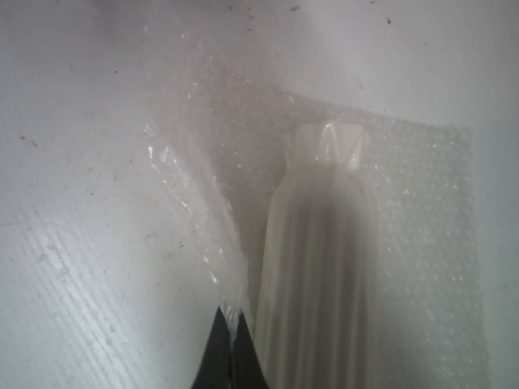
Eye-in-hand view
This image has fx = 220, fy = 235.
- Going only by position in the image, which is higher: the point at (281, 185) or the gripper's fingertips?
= the point at (281, 185)
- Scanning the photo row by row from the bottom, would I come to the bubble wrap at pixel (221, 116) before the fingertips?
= no
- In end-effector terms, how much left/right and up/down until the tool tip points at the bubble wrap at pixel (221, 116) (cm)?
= 0.7 left, 6.3 up
